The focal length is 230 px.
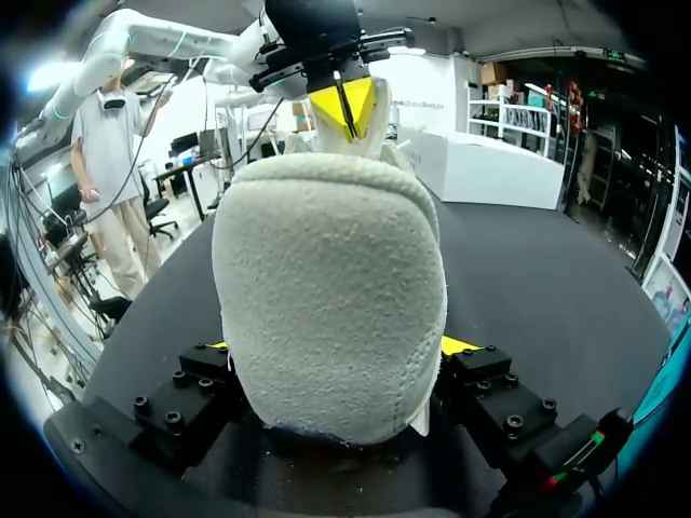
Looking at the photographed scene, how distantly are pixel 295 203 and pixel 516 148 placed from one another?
0.634 meters

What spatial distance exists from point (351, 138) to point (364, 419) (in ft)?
0.454

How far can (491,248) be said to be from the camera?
0.724 feet

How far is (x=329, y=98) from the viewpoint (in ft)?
0.403

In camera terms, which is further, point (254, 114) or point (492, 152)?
point (254, 114)

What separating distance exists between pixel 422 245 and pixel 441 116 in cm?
457.3

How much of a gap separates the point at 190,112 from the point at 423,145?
499.2cm

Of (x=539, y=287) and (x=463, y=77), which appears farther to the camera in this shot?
(x=463, y=77)

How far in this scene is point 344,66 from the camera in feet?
0.419

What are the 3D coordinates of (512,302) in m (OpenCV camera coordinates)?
(0.138, 0.040, 0.152)

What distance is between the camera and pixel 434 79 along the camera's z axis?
317.8 centimetres

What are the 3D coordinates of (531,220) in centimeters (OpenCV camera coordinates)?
(30.1, -5.6, 28.2)

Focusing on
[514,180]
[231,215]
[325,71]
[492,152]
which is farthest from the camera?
[514,180]

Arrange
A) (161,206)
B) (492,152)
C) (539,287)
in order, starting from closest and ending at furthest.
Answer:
(539,287), (492,152), (161,206)

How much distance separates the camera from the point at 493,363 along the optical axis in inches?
2.48

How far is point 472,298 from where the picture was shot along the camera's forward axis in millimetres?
163

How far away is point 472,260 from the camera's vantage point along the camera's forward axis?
0.205 meters

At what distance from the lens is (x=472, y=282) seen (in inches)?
7.05

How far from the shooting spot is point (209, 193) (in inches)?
82.69

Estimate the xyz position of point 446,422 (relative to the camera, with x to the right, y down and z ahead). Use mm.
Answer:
(52, 88, 87)

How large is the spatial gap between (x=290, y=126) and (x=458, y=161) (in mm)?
4122

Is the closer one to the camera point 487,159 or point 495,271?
point 495,271

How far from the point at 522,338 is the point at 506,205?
0.301 m
